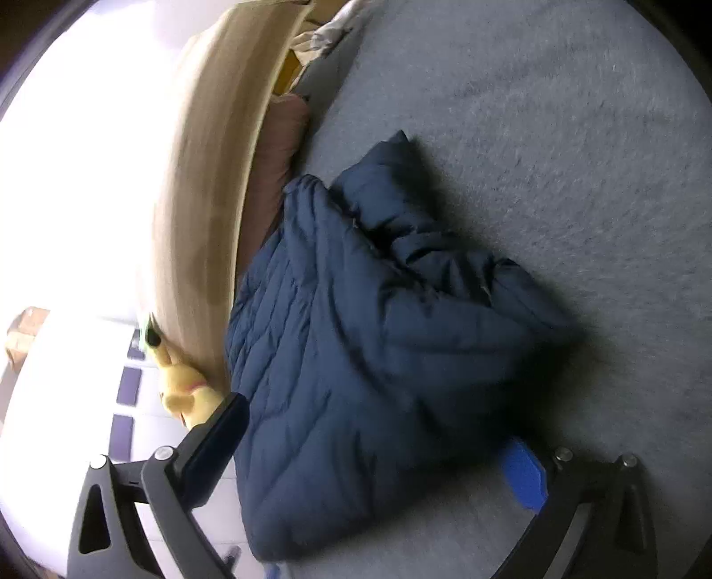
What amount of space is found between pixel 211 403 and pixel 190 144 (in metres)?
0.587

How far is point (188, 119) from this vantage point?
32.4 cm

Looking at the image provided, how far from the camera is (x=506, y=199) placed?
0.095 meters

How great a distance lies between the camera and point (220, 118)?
342 mm

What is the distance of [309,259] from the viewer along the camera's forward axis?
0.182 m

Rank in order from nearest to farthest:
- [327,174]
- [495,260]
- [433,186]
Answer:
[495,260], [433,186], [327,174]

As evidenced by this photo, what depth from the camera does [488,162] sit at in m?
0.104

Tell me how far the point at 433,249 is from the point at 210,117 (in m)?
0.478

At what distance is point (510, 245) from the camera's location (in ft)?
0.308

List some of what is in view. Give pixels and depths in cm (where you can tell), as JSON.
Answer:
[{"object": "jacket", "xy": [378, 356]}, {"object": "toy", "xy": [187, 392], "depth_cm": 59.5}]

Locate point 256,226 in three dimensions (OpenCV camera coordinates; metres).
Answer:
(-0.221, -0.181, 0.536)

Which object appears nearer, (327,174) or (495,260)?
(495,260)

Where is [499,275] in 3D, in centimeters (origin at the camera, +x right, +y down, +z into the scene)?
(5.3, -1.4, 9.5)

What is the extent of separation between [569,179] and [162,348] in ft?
2.790

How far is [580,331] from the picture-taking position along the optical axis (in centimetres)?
6.8

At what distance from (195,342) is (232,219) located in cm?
35.2

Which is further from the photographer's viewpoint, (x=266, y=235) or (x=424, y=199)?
(x=266, y=235)

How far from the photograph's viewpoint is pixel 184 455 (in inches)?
2.55
